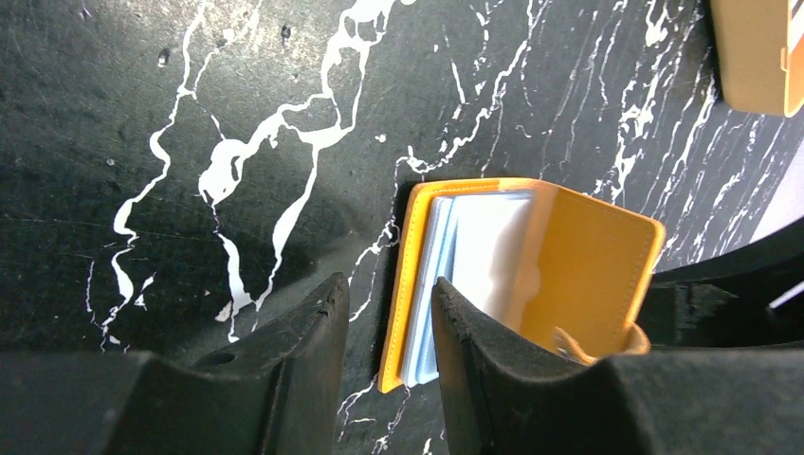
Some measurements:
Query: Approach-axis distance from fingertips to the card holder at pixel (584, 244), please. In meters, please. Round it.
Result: Approximately 0.03 m
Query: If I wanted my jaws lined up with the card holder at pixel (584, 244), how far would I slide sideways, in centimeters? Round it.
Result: Right by 9 cm
